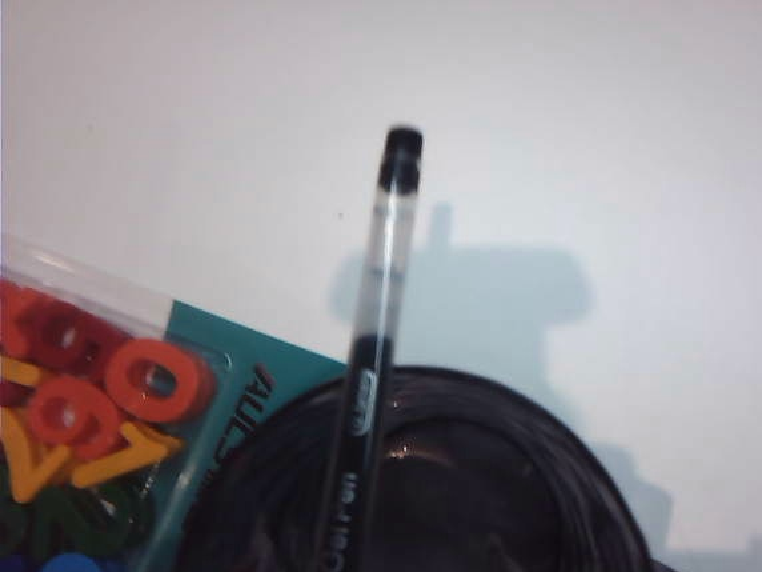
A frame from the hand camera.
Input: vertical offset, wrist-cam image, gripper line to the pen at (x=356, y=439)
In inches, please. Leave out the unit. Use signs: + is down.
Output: -0.7
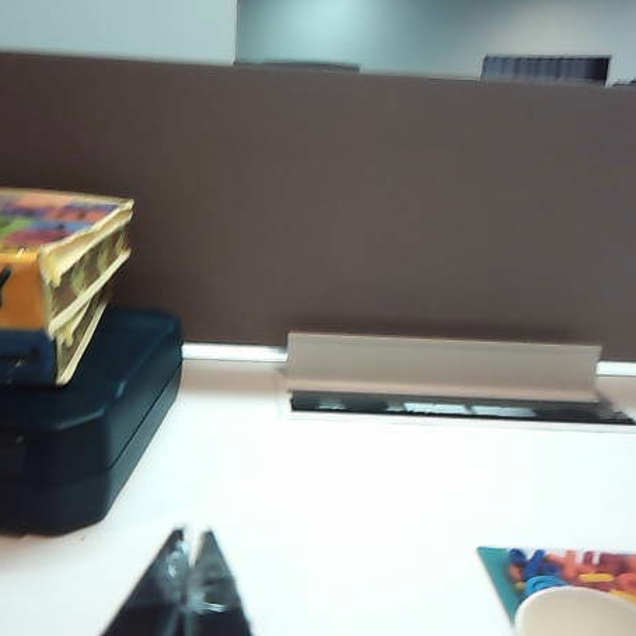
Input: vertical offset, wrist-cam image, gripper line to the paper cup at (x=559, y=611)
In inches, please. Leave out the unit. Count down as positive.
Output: 7.9
